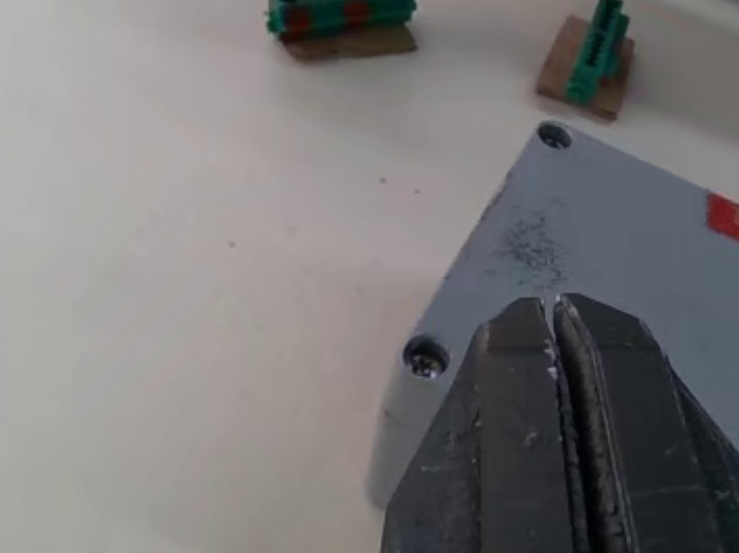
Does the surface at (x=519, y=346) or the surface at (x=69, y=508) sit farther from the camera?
surface at (x=69, y=508)
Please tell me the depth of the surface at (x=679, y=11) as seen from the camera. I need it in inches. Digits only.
11.9
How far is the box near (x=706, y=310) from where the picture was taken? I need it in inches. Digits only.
5.9
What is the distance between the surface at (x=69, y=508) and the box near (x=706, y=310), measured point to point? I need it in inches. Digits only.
5.2
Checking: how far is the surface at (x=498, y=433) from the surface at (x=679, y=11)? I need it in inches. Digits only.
11.1
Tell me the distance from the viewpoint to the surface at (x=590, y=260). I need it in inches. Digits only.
6.2
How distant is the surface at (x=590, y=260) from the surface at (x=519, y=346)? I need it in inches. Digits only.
3.3
